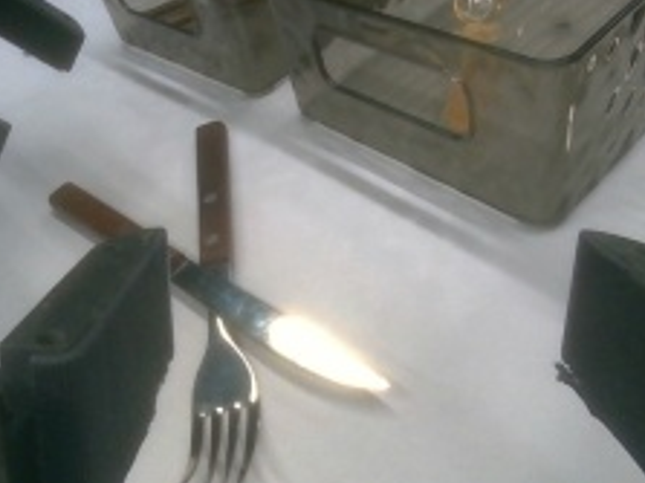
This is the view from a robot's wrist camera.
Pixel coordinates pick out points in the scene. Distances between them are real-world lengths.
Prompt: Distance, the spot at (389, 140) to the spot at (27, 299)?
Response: 17.6 centimetres

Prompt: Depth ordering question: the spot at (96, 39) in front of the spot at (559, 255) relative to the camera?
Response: no

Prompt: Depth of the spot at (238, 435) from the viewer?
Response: 21.3 centimetres

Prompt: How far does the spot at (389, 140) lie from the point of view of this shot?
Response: 28.1 centimetres

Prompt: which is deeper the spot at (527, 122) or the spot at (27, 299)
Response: the spot at (27, 299)

